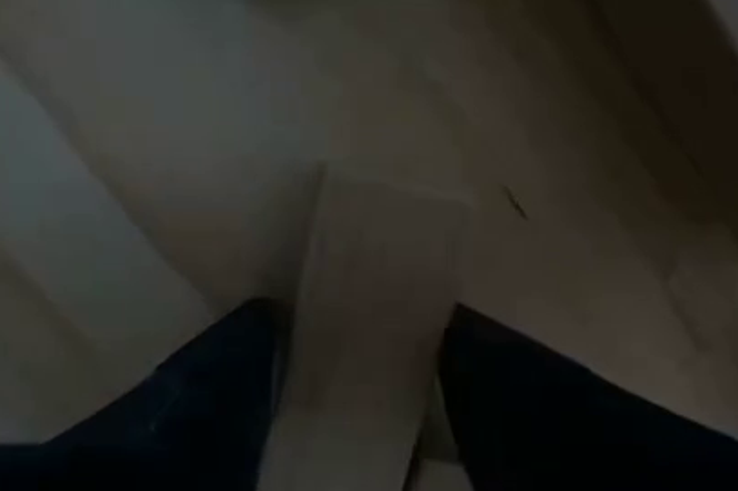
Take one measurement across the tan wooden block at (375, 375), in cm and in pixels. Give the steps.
True size ≈ 2.6 cm
Edges: (288, 358), (430, 387)
Size in pixels = √((430 − 288)² + (387 − 358)²) = 145 px
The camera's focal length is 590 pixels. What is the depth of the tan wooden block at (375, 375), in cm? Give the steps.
Distance = focal length × true size ÷ size in pixels = 590 × 2.6 ÷ 145 = 10.6 cm
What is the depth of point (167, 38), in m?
0.103
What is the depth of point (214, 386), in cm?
7.2
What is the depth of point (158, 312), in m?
0.113
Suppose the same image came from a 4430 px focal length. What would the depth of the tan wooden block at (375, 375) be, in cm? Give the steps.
Distance = focal length × true size ÷ size in pixels = 4430 × 2.6 ÷ 145 = 79.4 cm
